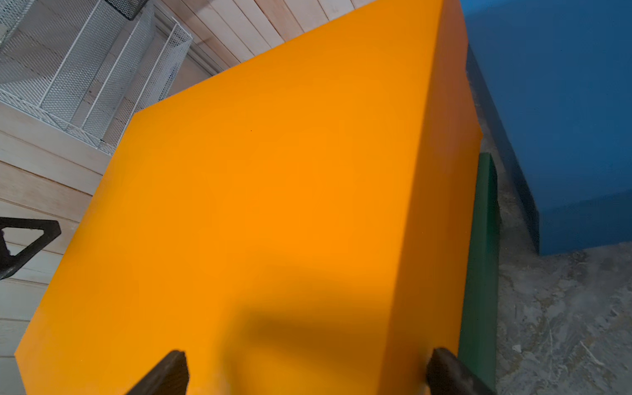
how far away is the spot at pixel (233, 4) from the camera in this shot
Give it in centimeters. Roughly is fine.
65 centimeters

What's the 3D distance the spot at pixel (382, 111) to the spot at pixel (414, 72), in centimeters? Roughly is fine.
2 centimeters

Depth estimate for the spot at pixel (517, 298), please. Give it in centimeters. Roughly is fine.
25 centimeters

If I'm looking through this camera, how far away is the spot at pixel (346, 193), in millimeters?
103 millimeters

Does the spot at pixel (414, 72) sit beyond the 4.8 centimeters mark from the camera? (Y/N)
Y

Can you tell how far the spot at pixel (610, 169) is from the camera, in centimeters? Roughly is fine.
16 centimeters

